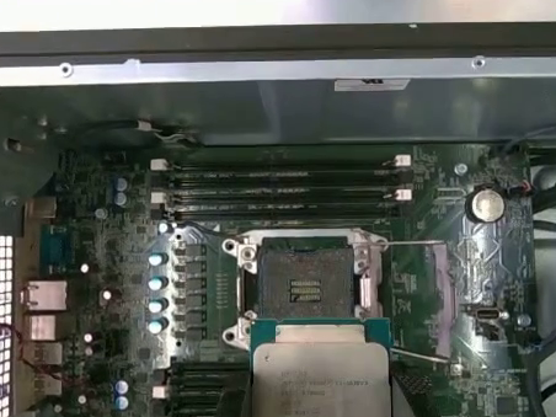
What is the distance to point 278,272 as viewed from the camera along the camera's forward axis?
0.986 feet

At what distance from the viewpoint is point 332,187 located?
12.02 inches

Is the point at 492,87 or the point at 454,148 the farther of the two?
the point at 454,148

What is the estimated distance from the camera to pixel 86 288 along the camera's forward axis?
0.309m

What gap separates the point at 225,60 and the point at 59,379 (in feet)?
0.747

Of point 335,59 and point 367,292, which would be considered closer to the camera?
point 335,59

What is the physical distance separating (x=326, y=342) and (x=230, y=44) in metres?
0.102

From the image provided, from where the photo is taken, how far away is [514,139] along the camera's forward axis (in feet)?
0.930

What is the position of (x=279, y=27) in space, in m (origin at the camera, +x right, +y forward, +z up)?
(0.001, 0.161, 0.060)

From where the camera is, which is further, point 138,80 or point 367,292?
point 367,292

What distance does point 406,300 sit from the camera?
0.300 m

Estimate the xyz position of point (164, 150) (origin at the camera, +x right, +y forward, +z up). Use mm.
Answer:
(-72, 314, 37)

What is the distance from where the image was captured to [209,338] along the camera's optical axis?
11.97 inches

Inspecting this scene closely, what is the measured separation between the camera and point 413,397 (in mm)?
131

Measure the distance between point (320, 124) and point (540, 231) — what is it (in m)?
0.168

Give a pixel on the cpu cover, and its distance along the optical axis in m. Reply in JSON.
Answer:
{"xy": [445, 299], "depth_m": 0.299}

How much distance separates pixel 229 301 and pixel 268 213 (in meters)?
0.060

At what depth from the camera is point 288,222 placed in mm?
307
